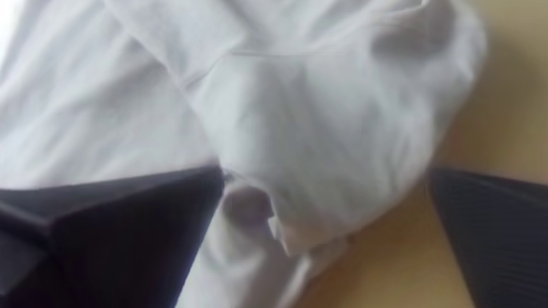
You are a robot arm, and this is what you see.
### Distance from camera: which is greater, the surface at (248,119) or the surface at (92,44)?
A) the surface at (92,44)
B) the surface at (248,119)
A

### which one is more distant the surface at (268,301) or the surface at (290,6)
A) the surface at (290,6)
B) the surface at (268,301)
A

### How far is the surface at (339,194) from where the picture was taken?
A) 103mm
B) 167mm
B

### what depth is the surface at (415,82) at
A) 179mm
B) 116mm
A

